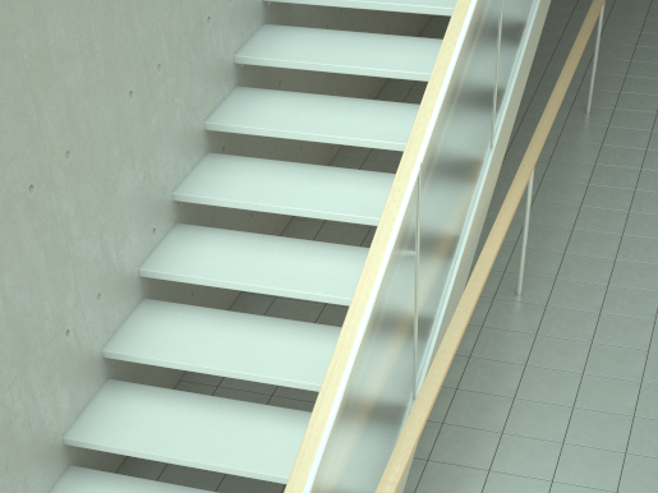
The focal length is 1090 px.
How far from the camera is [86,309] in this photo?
17.2 ft

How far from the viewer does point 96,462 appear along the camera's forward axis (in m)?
5.39

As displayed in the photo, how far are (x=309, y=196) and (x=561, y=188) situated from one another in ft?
9.08

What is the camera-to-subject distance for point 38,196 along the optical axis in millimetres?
4835

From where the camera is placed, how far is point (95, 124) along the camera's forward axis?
5.27m

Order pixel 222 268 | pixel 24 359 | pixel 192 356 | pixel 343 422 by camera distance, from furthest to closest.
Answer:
pixel 222 268
pixel 192 356
pixel 24 359
pixel 343 422

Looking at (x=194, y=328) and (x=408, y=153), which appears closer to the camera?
(x=408, y=153)

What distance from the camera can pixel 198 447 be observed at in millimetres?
4961

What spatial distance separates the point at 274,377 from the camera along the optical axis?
5146 mm

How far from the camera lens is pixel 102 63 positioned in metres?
5.32

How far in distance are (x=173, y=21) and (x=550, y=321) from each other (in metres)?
2.59

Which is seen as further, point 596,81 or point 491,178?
point 596,81

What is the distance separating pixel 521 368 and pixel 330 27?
3.06m

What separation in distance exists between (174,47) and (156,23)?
0.22 metres

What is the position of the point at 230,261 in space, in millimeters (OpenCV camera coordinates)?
(-489, 75, 5764)

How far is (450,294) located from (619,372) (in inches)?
56.8

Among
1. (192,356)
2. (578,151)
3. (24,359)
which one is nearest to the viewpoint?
(24,359)

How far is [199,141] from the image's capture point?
20.9 feet

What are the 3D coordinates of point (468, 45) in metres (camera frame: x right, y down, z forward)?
(0.57, -0.77, 5.04)

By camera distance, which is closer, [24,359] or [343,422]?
[343,422]

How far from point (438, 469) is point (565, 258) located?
2.27 metres

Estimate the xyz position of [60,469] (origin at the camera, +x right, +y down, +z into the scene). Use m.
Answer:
(-1.25, 0.98, 5.06)

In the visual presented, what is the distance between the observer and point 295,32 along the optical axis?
6.99 metres
